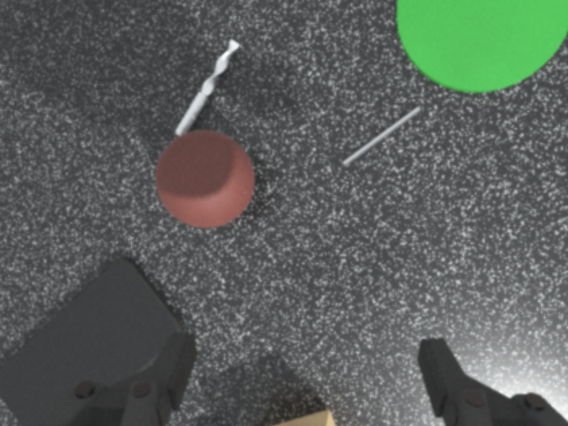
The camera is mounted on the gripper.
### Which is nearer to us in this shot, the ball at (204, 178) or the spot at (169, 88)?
The ball at (204, 178).

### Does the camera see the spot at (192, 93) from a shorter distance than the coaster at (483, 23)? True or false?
False.

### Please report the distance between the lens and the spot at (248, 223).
Approximately 26.0 centimeters.

